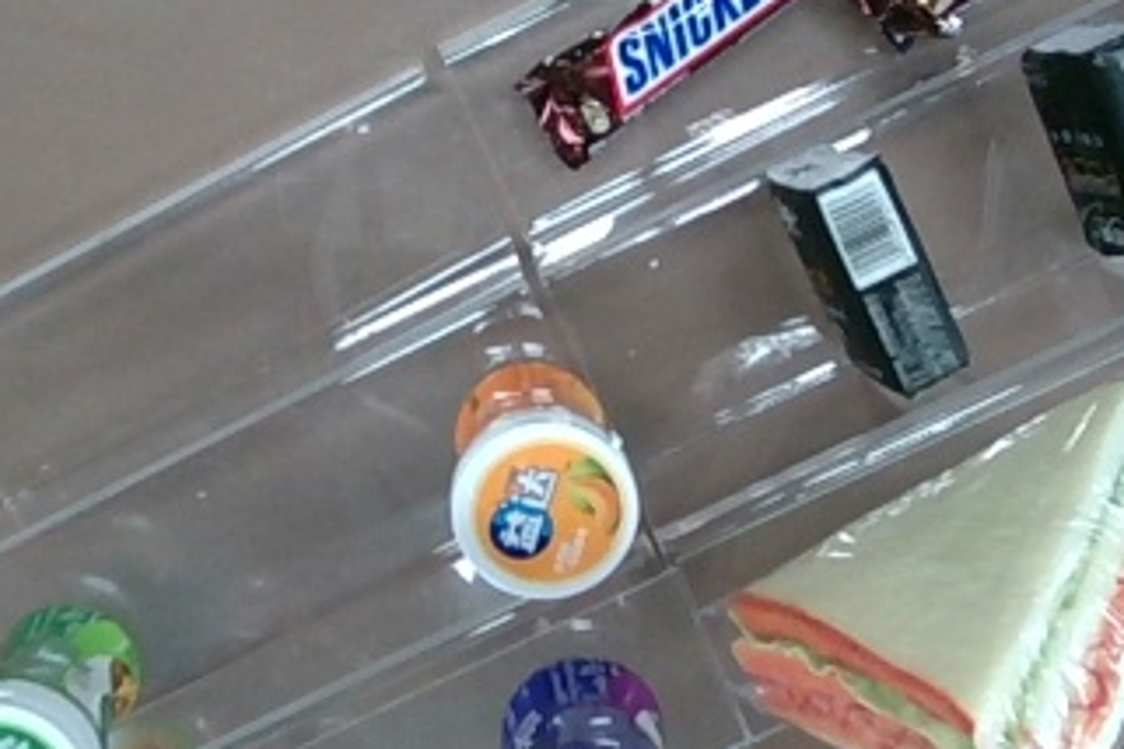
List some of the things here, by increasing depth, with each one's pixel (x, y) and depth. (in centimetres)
- small plastic bottle: [544, 495], 39.2 cm
- small black box: [845, 218], 40.7 cm

